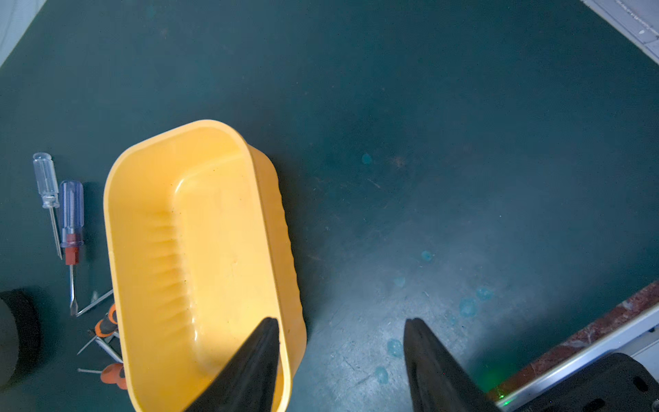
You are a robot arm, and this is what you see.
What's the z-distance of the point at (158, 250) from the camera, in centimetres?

25.6 cm

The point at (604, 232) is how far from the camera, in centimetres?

19.1 cm

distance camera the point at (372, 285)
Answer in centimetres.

23.1 cm

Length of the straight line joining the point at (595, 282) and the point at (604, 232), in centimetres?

3.9 cm

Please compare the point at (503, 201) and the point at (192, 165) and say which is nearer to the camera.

The point at (503, 201)

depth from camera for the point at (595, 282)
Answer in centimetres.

19.1 cm

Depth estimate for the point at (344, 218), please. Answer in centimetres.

24.0 cm

